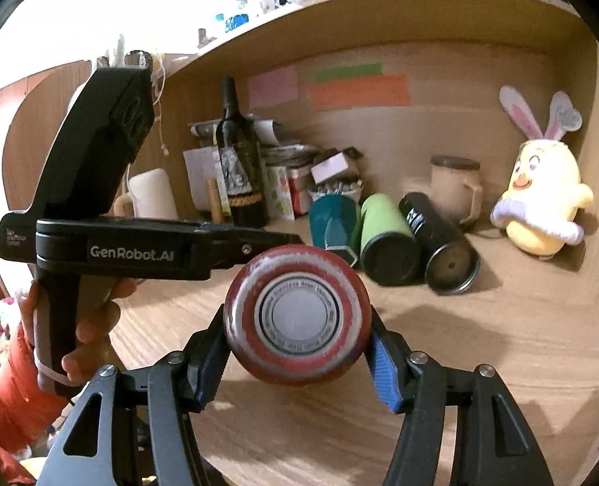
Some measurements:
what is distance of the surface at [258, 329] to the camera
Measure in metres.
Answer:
Approximately 0.088 m.
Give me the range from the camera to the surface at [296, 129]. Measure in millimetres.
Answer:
Depth: 527 mm.
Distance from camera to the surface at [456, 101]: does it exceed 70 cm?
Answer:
no
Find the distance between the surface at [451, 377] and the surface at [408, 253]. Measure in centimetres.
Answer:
They're about 18.4 cm apart.
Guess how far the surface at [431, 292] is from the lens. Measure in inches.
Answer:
Its depth is about 9.3 in.
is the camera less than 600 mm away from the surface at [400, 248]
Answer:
yes
